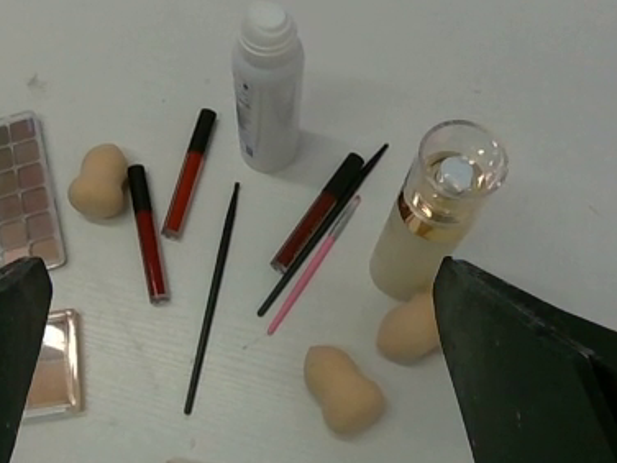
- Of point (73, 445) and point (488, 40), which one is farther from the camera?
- Point (488, 40) lies farther out.
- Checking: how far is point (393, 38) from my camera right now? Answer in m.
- Roughly 0.524 m.
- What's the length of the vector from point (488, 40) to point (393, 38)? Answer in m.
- Around 0.076 m.
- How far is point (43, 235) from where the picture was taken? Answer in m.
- 0.446 m or so.
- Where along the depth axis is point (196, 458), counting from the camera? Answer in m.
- About 0.405 m from the camera.
